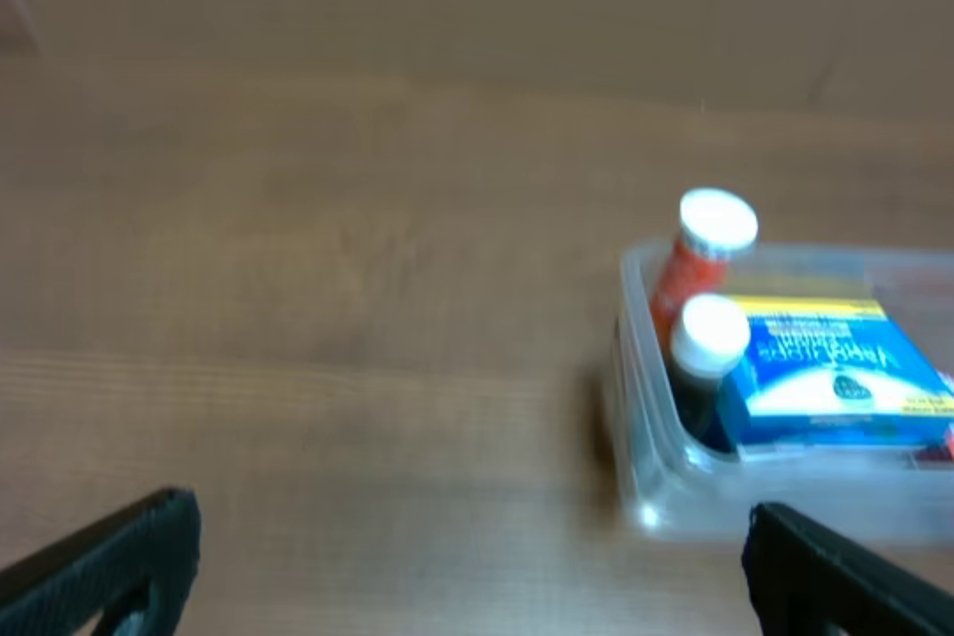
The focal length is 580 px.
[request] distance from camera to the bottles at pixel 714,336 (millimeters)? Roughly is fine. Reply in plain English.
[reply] The depth of the bottles at pixel 714,336 is 242 mm.
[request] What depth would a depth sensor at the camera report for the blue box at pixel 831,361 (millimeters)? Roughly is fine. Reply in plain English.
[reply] From the lens, the blue box at pixel 831,361 is about 290 mm away.
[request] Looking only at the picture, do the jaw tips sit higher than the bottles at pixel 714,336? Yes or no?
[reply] No.
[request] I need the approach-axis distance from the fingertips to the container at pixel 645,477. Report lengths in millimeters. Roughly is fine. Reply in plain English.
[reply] Looking down the gripper's axis, the fingertips are behind the container at pixel 645,477 by 138 mm.
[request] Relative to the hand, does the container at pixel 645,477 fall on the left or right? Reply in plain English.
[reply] The container at pixel 645,477 is positioned to the gripper's right.
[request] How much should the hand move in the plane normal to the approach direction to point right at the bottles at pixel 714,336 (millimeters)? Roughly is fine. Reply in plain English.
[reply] In gripper coordinates, pointing the fingers straight at the bottles at pixel 714,336 calls for a shift of 104 mm right and 41 mm down.
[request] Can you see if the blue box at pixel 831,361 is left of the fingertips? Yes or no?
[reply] no
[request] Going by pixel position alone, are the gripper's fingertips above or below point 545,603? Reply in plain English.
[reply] The gripper's fingertips appear above point 545,603 in the photo.
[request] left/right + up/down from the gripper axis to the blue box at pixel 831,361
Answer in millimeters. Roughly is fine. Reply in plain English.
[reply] Aligning the claw with the blue box at pixel 831,361 in the gripper frame takes 184 mm right and 75 mm down.
